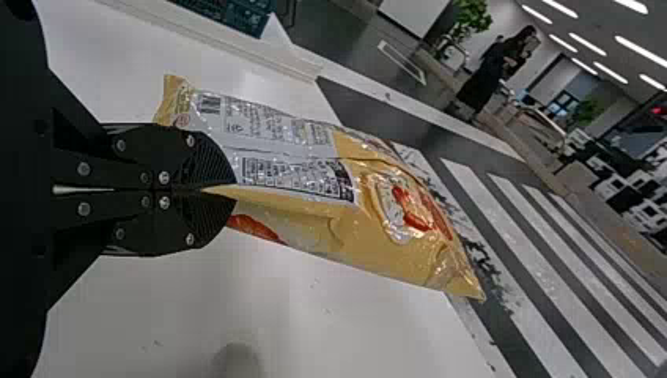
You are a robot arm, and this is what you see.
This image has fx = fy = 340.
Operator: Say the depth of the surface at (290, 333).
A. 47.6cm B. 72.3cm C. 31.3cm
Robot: C
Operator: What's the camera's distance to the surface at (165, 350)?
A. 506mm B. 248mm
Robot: B
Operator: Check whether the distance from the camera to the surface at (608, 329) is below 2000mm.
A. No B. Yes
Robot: A
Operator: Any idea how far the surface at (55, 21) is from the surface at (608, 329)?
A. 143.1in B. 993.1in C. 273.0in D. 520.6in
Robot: A
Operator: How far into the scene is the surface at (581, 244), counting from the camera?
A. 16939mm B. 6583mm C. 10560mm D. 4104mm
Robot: D
